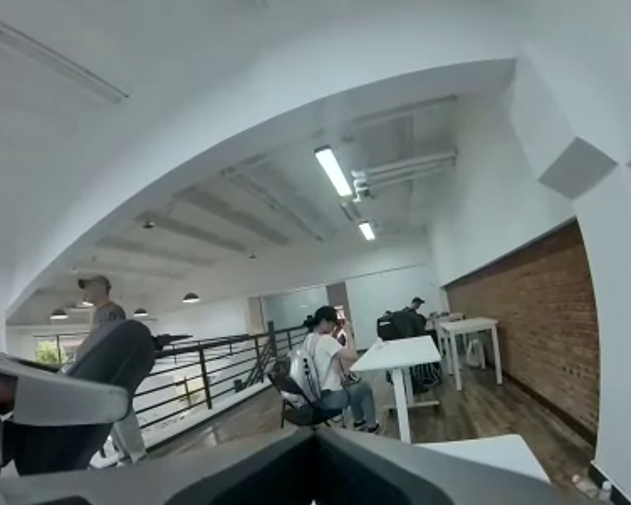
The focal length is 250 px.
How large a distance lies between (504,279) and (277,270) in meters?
3.739

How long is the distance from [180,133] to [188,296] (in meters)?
4.277

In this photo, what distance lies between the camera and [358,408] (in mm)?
1716

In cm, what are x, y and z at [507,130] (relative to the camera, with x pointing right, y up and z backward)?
(125.7, 86.7, -141.3)

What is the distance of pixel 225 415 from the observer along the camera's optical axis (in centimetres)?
254.4

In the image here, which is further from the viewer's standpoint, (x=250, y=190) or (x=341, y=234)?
(x=341, y=234)

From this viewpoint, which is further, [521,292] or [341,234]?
[341,234]

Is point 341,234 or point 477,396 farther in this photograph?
point 341,234

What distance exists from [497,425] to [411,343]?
94.0 cm

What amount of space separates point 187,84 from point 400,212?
384.9cm

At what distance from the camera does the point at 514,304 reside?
6.234 ft

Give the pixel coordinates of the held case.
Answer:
[106,361]

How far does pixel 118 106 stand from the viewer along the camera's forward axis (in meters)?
1.763

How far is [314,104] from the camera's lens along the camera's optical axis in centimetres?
109.3

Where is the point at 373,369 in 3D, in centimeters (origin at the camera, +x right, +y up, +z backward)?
(36.0, -71.7, -142.3)

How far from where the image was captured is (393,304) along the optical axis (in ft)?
14.410

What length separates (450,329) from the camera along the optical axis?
2310mm

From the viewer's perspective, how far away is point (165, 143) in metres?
1.391
